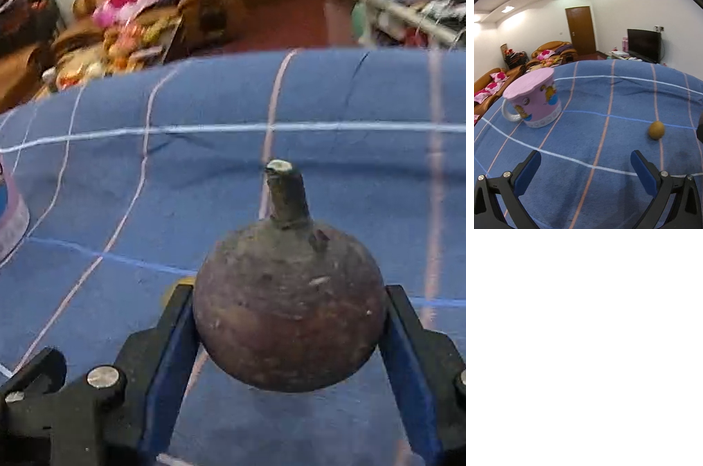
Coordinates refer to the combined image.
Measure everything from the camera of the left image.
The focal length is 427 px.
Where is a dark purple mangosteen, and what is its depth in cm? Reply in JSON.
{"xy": [290, 312], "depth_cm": 9.0}
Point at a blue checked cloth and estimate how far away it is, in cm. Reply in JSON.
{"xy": [351, 152], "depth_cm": 21.8}
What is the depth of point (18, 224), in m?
0.268
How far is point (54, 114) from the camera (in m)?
0.330
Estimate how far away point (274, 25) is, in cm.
343.3
